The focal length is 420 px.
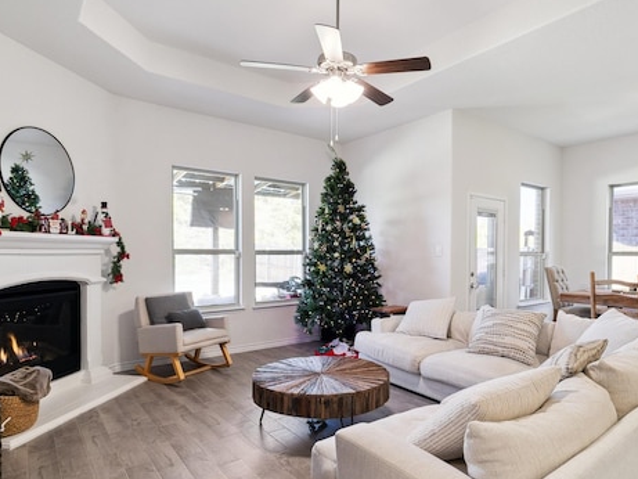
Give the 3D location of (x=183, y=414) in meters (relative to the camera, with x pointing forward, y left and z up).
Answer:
(3.42, 1.08, -1.41)

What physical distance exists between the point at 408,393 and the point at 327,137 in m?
3.87

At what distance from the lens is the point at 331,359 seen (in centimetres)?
339

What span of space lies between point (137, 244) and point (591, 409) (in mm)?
4591

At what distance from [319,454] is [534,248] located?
17.9ft

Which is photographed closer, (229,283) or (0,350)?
(0,350)

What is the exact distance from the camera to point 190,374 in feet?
14.5

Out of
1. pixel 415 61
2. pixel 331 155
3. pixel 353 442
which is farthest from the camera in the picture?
pixel 331 155

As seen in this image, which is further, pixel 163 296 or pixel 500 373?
pixel 163 296

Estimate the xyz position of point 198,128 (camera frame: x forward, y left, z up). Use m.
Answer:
(5.28, 1.44, 1.34)

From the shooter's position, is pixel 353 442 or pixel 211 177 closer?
pixel 353 442

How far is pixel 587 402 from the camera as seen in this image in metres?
1.43

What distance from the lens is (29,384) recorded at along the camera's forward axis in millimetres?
3055

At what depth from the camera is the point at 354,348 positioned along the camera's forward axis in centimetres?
436

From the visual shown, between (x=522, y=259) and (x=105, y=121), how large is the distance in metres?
5.53

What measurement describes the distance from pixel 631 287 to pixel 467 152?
2.47m

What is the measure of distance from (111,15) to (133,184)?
5.81 ft

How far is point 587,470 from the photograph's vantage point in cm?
114

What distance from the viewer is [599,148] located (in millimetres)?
5974

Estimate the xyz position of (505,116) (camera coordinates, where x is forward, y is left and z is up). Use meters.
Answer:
(5.07, -2.32, 1.51)

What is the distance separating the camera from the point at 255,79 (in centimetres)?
474

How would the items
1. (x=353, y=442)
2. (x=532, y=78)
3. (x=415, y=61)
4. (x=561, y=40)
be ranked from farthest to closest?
1. (x=532, y=78)
2. (x=561, y=40)
3. (x=415, y=61)
4. (x=353, y=442)

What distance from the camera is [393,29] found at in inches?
145
